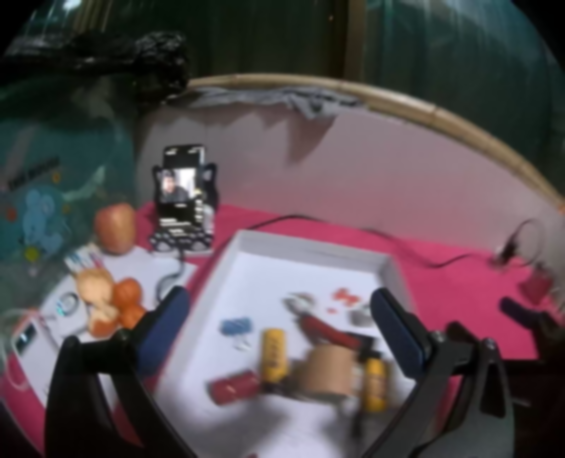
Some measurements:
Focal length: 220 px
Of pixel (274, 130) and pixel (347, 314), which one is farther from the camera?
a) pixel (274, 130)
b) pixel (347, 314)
a
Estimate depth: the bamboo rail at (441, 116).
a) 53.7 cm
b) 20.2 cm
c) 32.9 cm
c
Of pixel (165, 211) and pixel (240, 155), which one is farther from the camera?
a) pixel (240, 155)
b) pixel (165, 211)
a
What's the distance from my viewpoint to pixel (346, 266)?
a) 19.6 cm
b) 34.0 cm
b
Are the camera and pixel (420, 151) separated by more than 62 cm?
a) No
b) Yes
a
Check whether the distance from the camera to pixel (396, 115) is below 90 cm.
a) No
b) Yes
b
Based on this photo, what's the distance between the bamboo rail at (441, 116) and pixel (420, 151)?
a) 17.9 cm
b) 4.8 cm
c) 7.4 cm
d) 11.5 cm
d
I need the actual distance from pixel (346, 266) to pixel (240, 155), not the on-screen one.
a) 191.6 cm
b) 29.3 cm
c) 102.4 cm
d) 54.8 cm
b
